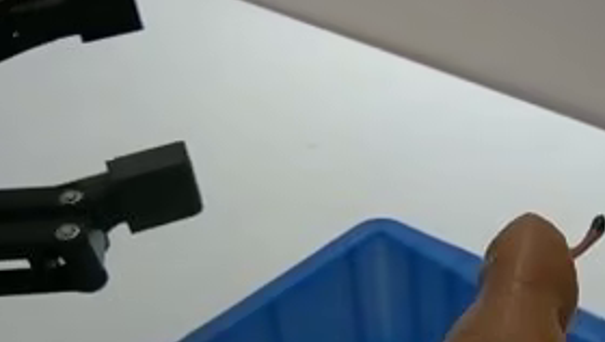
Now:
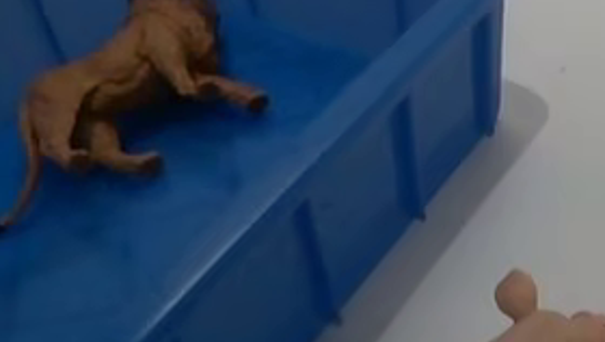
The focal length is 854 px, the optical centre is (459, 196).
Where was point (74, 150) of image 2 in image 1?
out of view
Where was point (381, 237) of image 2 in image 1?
out of view
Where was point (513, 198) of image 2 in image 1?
out of view
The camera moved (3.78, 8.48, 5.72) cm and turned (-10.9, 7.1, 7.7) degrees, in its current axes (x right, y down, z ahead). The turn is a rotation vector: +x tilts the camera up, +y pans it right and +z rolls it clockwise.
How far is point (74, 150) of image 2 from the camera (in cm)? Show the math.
Same point in image 1: out of view, so can't triangulate
Depth by eye ≈ 28.5 cm
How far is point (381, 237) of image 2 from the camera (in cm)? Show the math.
Same point in image 1: out of view, so can't triangulate
Depth by eye ≈ 26.3 cm
